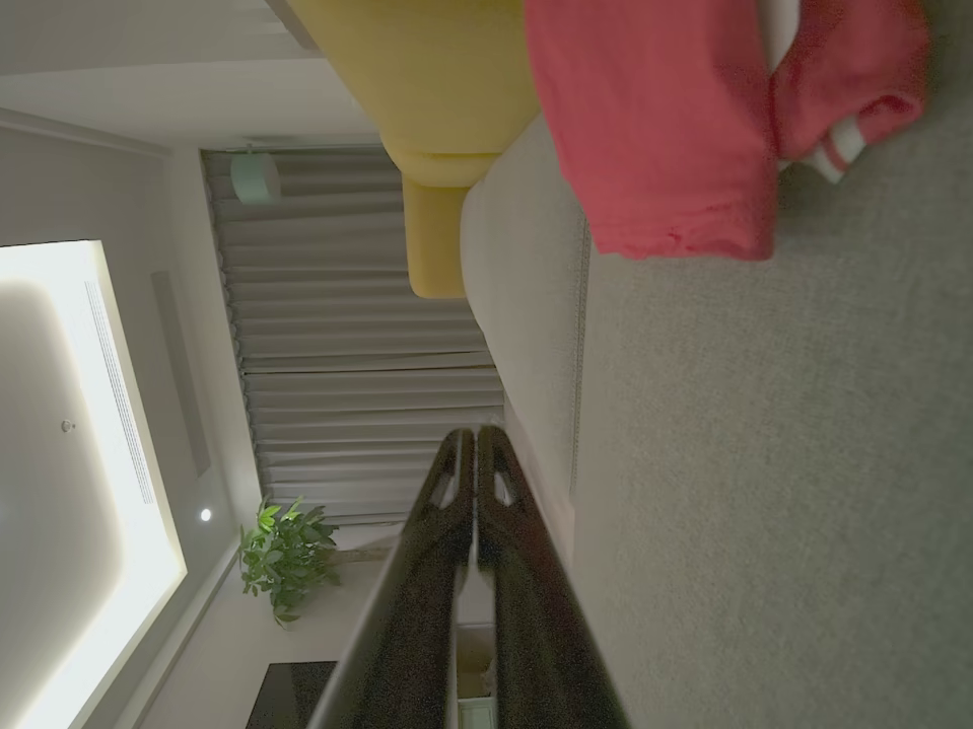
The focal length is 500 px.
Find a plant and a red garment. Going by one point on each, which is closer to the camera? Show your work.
Plant: pixel (287, 548), depth ~ 334.4 cm
Red garment: pixel (675, 122), depth ~ 15.6 cm
Comparison: 15.6 < 334.4
Closer to the camera: red garment
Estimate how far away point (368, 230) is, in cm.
352.6
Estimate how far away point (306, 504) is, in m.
3.943
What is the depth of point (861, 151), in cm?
12.6
